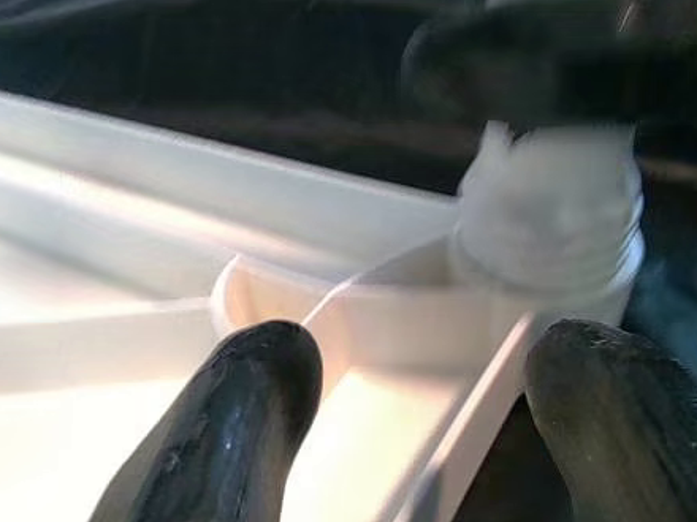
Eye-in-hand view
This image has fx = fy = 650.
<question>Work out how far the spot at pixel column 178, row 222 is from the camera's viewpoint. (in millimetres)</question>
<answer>Roughly 249 mm</answer>
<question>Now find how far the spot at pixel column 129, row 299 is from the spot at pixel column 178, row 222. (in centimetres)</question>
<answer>Roughly 3.5 cm</answer>
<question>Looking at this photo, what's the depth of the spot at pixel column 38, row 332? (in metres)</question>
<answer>Roughly 0.200 m</answer>
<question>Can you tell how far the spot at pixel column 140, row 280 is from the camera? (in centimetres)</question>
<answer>Roughly 25.1 cm</answer>
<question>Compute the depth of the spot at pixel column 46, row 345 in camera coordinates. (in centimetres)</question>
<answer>Roughly 20.2 cm</answer>
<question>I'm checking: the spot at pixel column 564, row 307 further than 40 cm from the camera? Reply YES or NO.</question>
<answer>NO</answer>
